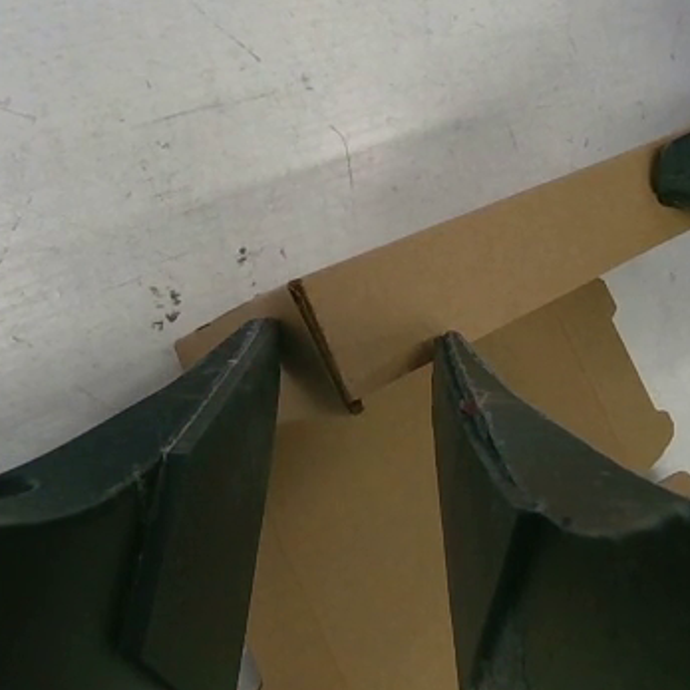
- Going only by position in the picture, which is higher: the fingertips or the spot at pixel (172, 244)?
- the spot at pixel (172, 244)
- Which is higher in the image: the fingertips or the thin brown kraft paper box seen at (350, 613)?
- the fingertips
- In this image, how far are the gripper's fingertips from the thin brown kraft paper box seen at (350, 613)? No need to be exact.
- about 10 cm
